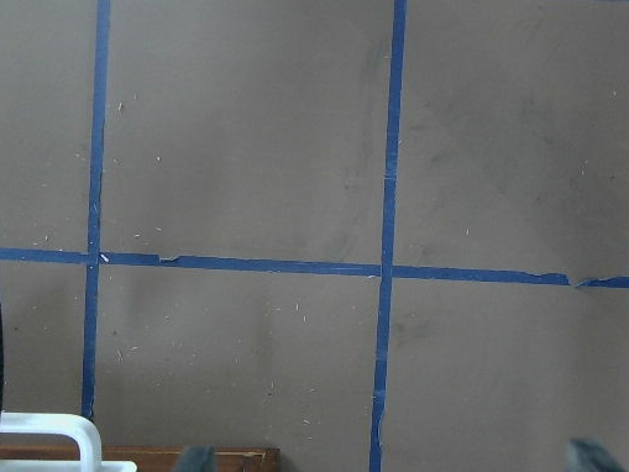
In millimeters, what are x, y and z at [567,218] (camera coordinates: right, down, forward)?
(212, -15, 470)

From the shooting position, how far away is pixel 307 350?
0.480m

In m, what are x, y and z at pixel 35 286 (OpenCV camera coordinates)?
(-0.231, 0.042, 0.486)

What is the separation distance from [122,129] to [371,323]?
0.852ft

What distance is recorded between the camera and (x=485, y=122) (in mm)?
471

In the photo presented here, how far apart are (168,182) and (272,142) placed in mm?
92

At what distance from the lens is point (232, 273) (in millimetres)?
481

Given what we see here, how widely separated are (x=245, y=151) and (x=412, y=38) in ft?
0.542

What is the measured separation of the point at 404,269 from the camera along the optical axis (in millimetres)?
476

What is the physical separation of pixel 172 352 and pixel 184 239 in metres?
0.096

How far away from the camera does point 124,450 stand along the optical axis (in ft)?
1.562

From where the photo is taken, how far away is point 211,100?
0.478 m

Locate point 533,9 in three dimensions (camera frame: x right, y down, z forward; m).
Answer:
(0.180, -0.187, 0.467)

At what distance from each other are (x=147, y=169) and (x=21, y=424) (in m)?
0.217

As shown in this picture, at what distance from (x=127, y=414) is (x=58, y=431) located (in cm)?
13.8

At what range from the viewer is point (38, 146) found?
0.484 m

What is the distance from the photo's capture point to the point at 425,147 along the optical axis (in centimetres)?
47.3

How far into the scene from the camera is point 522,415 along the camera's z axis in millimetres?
475
